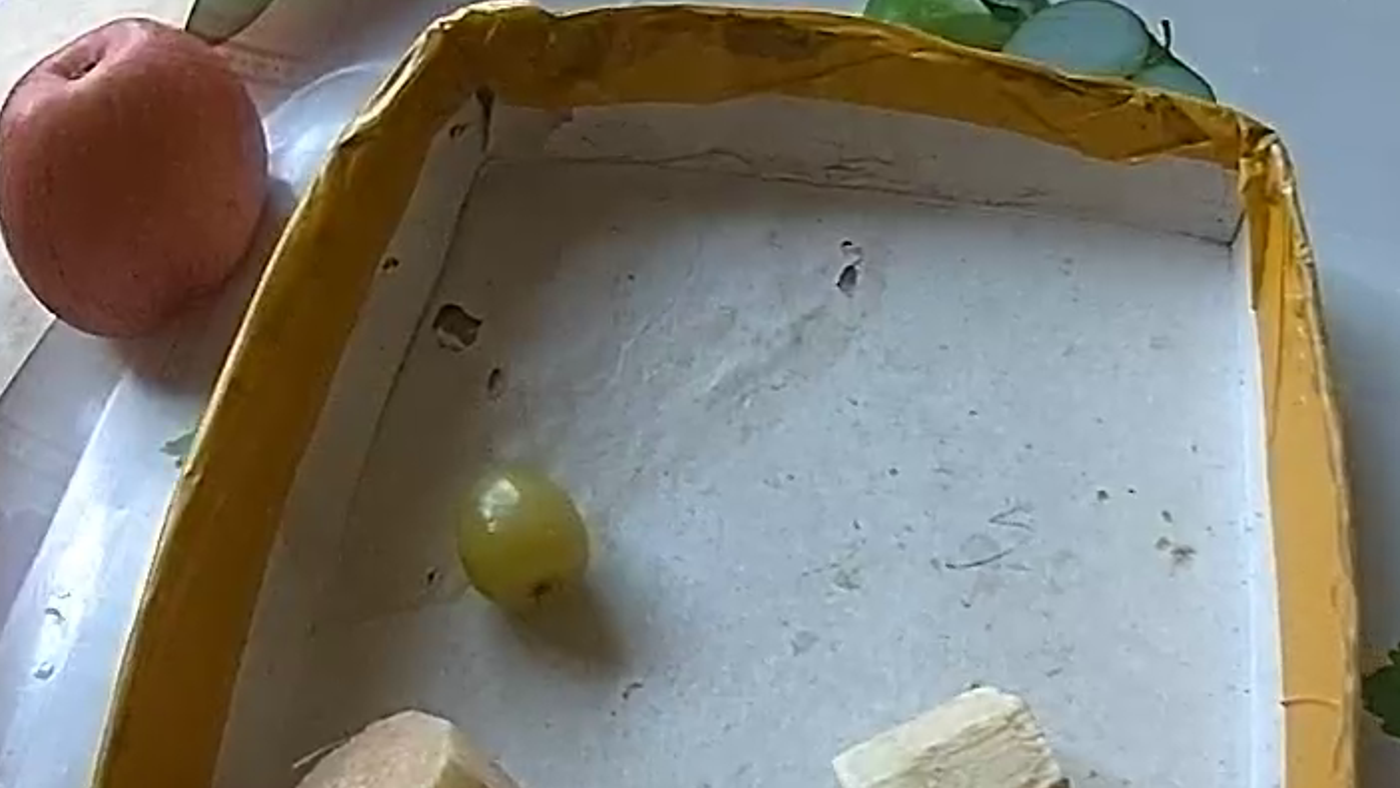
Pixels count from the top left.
If air were blown at the yellow-rimmed tray at <912, 362> from the outside inward toward the photo's middle, which way would the yellow-rimmed tray at <912, 362> be pushed, right or left?
left
Someone directly in front of the camera, looking back at it, wants to face the yellow-rimmed tray at <912, 362>. Should they turn left or right?
left
